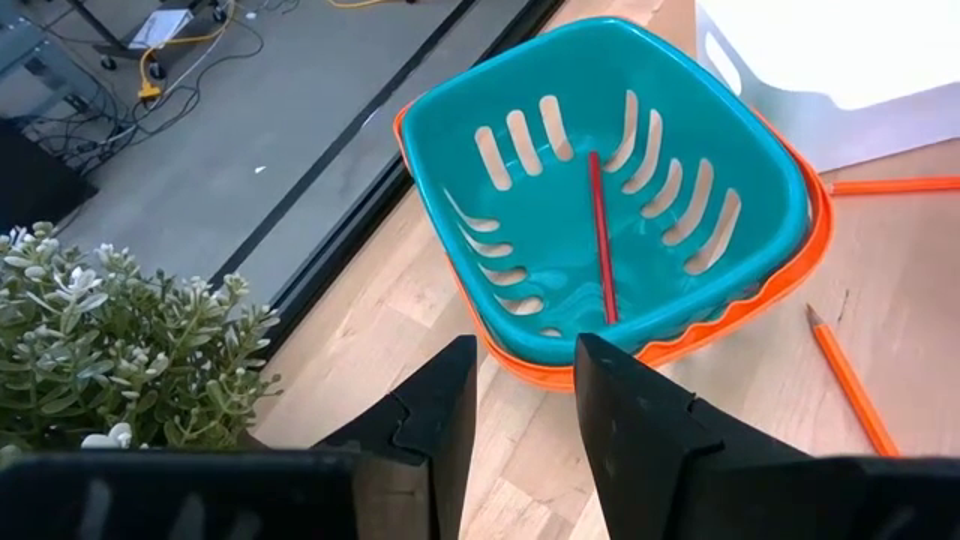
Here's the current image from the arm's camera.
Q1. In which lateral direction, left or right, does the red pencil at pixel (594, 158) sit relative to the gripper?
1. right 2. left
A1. 1

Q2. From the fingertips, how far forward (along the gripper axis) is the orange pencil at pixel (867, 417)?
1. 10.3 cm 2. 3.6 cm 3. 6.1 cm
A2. 1

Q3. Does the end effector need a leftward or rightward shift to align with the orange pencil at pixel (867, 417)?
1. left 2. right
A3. 2

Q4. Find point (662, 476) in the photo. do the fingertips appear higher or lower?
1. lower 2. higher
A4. 2

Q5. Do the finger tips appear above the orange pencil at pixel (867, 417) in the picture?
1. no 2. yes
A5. 2

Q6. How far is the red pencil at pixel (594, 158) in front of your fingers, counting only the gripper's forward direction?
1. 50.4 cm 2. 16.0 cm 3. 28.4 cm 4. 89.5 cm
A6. 3

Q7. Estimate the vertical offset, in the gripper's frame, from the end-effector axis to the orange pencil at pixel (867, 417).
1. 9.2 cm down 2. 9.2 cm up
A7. 1

